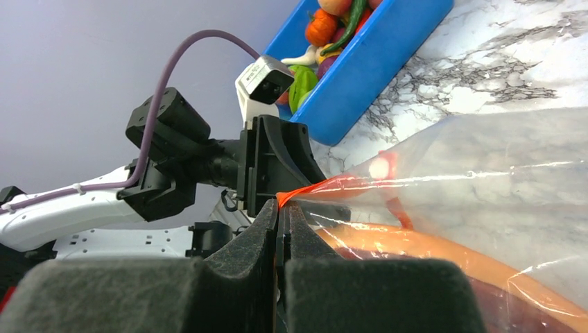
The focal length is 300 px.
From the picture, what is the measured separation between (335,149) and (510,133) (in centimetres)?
28.1

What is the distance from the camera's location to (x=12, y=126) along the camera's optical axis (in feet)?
1.83

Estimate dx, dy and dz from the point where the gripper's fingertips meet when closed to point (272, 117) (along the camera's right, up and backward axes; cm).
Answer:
(-1.6, 6.8, -14.3)

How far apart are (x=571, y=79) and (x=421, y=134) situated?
0.17m

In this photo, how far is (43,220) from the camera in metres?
0.37

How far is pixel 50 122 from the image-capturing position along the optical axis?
0.58m

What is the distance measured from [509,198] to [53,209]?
0.54 metres

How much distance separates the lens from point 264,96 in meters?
0.31

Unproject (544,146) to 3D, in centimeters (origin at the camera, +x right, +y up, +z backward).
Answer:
(26.8, 2.4, -32.0)

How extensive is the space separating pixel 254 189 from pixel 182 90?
495 millimetres

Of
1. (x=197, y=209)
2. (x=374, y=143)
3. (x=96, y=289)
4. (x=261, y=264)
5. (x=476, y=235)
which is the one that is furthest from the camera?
(x=197, y=209)

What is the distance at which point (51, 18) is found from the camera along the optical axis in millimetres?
539

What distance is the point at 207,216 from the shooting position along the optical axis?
0.82 metres

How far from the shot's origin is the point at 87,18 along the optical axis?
1.845 feet

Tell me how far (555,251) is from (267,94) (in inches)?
12.47

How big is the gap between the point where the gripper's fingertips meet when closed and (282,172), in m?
0.14

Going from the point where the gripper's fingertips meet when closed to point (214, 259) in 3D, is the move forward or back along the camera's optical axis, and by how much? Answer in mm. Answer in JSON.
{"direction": "back", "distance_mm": 72}

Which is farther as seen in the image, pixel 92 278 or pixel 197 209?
pixel 197 209

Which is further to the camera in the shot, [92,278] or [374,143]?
[374,143]

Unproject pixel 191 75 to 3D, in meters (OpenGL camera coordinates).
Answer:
(-0.240, 0.213, -0.682)

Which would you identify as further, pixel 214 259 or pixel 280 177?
pixel 280 177

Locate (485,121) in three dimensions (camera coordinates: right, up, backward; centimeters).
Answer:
(24.2, 6.1, -38.0)

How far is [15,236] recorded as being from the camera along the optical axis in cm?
37.7

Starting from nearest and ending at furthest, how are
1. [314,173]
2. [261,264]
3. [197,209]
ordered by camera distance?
1. [261,264]
2. [314,173]
3. [197,209]

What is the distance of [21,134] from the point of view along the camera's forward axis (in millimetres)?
568

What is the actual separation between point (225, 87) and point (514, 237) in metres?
0.64

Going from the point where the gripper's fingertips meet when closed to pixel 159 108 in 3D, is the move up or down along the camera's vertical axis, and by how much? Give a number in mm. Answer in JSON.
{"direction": "up", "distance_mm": 77}
